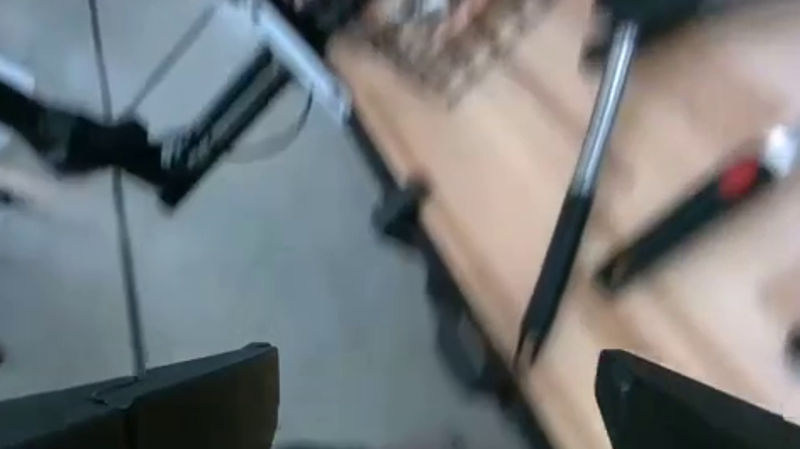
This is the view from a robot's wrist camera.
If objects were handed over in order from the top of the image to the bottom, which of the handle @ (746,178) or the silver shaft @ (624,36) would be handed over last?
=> the handle
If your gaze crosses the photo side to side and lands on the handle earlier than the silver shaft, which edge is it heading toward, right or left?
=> left
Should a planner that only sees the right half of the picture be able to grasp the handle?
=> yes
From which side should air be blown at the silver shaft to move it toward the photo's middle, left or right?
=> right
